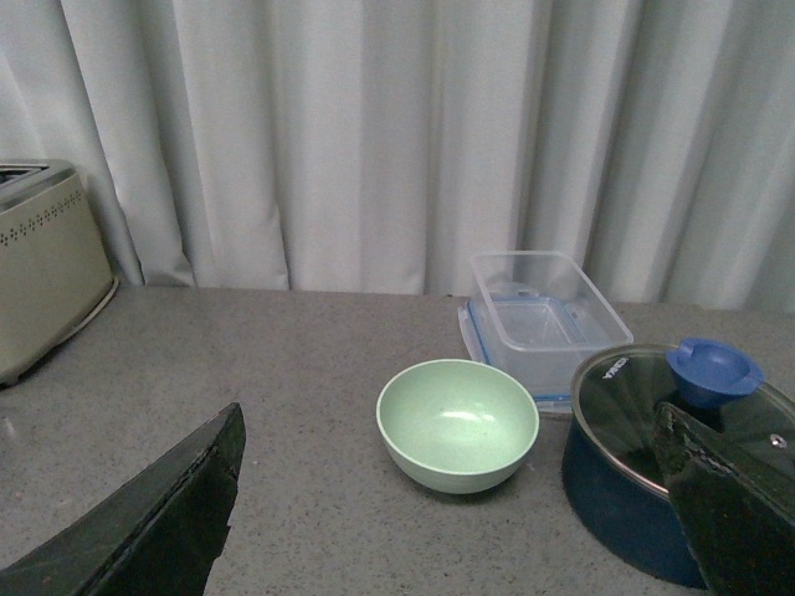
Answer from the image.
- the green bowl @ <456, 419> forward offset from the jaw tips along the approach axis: 0.281 m
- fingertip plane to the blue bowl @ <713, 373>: 0.198 m
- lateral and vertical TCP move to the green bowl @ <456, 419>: right by 0.047 m; down by 0.264 m
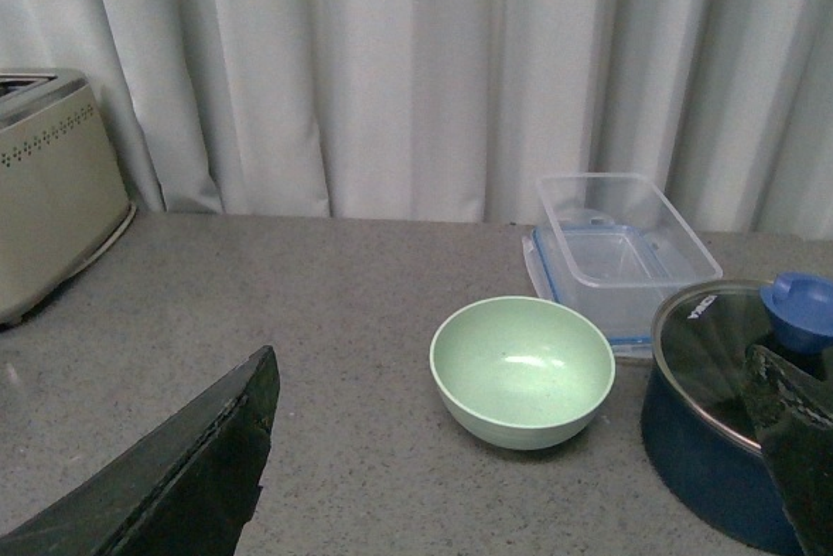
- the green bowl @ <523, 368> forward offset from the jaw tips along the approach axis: 0.277 m
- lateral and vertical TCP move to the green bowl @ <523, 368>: right by 0.050 m; down by 0.266 m
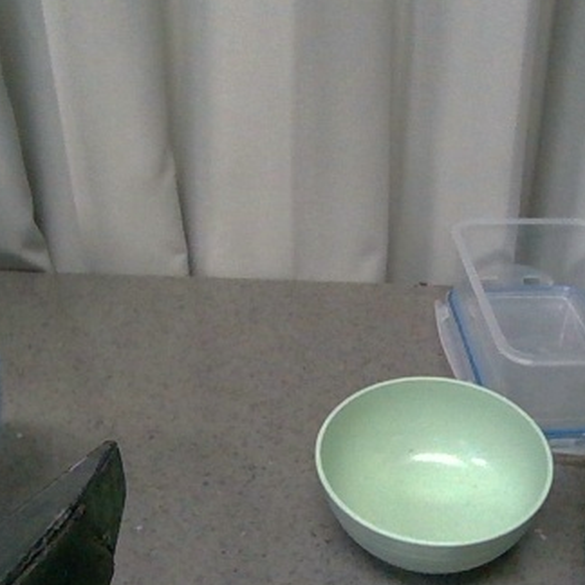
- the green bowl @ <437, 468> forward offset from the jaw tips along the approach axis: 0.278 m
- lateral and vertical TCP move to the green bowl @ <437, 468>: right by 0.051 m; down by 0.265 m
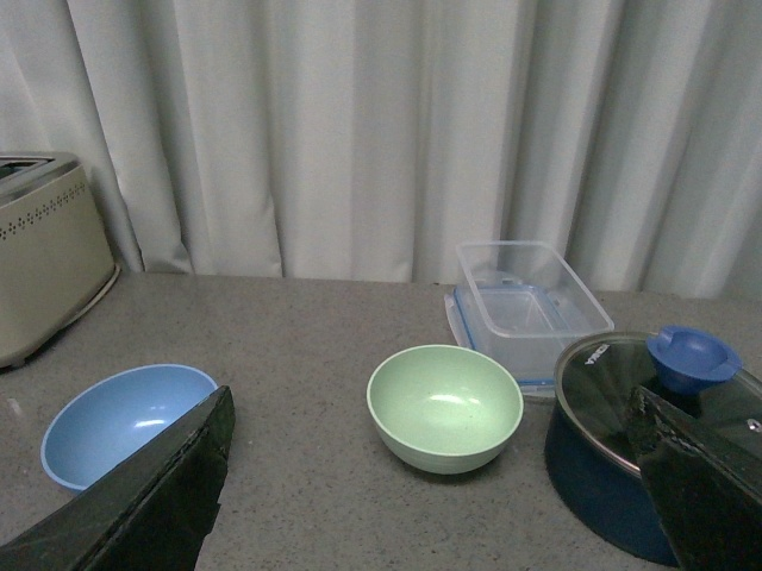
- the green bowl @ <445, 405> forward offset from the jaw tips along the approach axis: 0.278 m
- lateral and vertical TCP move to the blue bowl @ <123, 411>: left by 0.254 m; down by 0.252 m
